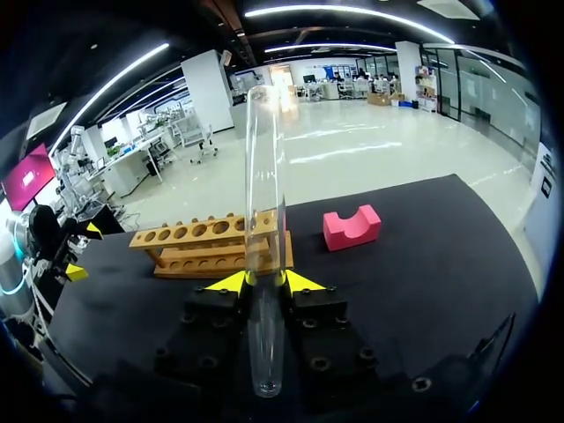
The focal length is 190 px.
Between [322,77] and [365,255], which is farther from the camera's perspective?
[322,77]

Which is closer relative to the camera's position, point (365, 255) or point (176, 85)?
point (365, 255)

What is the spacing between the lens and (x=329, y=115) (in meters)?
3.864

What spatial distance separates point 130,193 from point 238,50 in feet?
15.053

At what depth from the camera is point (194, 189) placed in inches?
90.91

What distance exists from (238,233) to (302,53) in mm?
6973

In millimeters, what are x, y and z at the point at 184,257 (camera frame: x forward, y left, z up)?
(282, 145, -89)

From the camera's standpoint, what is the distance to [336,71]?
505.2 centimetres

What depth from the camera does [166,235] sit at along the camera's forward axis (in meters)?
0.233

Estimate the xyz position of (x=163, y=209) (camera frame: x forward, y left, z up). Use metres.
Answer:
(2.084, 1.358, -0.054)

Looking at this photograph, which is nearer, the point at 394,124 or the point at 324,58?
the point at 394,124

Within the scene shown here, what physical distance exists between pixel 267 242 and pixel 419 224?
0.300 m

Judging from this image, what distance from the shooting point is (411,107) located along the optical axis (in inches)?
156.02

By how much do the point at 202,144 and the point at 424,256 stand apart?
3579 millimetres

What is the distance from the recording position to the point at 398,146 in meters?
2.259

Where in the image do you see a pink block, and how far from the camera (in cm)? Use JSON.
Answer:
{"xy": [352, 227], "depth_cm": 25.2}

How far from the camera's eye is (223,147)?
3.487 meters

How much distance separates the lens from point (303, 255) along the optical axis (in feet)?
0.856
